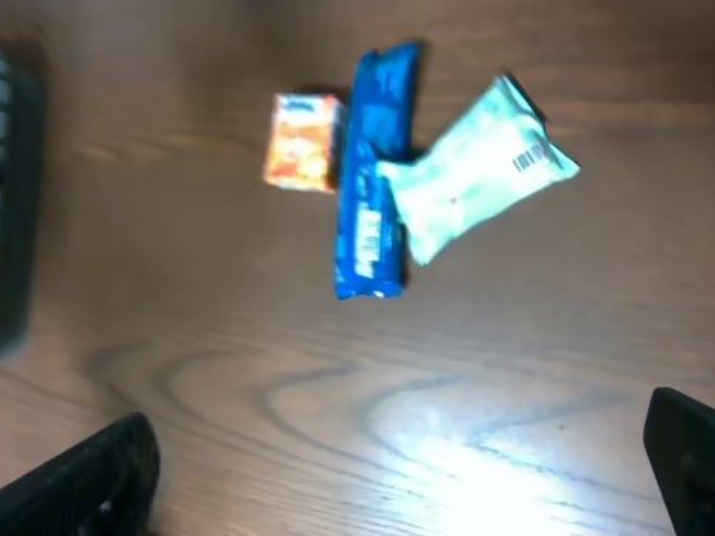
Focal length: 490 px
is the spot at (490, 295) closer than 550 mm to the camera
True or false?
true
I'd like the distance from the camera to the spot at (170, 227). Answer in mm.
Looks like 474 mm.
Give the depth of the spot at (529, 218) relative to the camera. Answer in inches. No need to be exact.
I'd estimate 13 in.
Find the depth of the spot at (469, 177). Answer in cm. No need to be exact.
The spot at (469, 177) sits about 32 cm away.
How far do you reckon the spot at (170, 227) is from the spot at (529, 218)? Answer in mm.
That's roughly 331 mm.
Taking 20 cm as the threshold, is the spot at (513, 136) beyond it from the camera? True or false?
true
